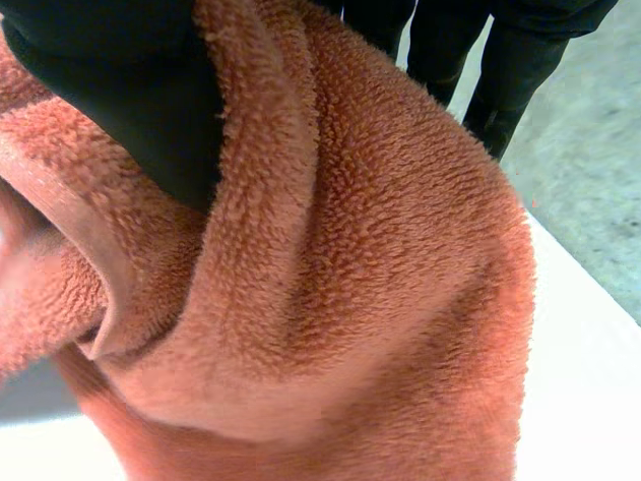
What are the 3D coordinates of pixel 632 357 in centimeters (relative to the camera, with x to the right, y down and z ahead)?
(33.2, 12.4, 42.6)

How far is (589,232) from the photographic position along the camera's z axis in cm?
51.3

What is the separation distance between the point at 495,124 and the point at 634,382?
0.409m

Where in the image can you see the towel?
(341, 302)

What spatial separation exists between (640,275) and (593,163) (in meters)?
0.146

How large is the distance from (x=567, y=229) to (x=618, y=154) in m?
0.108

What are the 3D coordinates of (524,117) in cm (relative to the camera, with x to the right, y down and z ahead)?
(28.6, -17.3, 55.8)

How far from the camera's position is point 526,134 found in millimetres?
560

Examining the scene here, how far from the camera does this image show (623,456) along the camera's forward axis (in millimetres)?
343

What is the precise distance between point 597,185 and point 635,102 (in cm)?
10.1

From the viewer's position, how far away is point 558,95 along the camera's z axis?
0.522 metres

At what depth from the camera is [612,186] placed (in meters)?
0.489

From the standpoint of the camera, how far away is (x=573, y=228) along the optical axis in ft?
1.728

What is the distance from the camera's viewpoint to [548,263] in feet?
1.584

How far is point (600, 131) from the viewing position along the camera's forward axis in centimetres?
49.1
